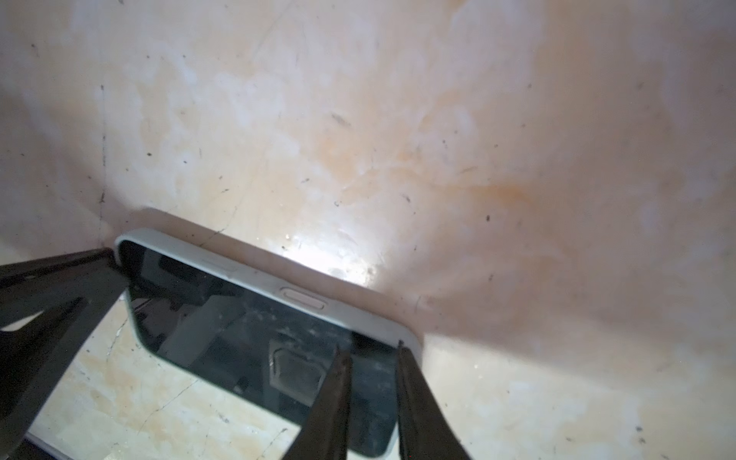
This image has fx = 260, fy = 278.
**Question:** What's the depth to pixel column 309, row 162?
**Answer:** ~9.4 cm.

**Question:** Out of pixel column 470, row 427 and pixel column 491, row 163, which is closer in?
**Answer:** Pixel column 491, row 163.

**Question:** what is distance of pixel column 647, row 112 to the camera
**Answer:** ~6.6 cm.

**Question:** Does pixel column 120, row 186 lie farther from the camera than pixel column 584, row 229? True or false?
**Answer:** True.

